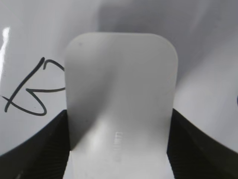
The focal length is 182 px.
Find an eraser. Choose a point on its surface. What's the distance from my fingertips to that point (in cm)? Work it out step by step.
Where the fingertips would meet: at (118, 121), depth: about 12.1 cm
Eraser: at (121, 89), depth: about 10.3 cm
Ahead = object depth - fingertip depth = 10.3 - 12.1 = -1.8 cm
Right of the fingertips: about 0.2 cm
Down from the fingertips: about -2.2 cm
Distance = sqrt(ahead^2 + right^2 + down^2) = sqrt((-1.8)^2 + 0.2^2 + (-2.2)^2) = 2.8 cm
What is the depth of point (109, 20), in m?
0.153
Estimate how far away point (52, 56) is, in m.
0.165
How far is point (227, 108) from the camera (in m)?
0.181
